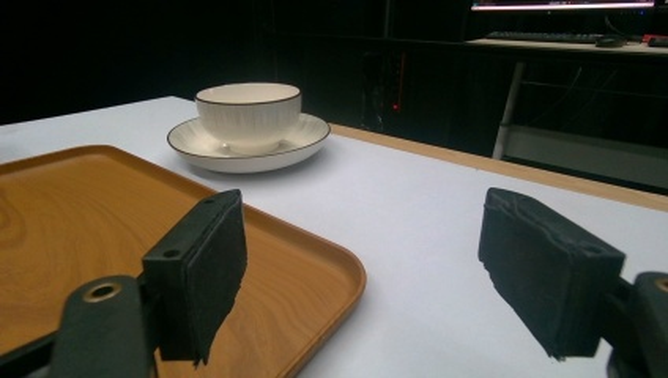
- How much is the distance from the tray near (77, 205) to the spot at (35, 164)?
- 12.1 centimetres
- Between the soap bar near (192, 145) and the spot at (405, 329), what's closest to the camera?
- I don't see the soap bar anywhere in the frame.
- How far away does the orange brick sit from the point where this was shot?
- I can't tell, because I don't see any orange brick.
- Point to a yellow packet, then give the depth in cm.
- I can't spot any yellow packet.
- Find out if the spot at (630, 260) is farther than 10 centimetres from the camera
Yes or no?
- yes
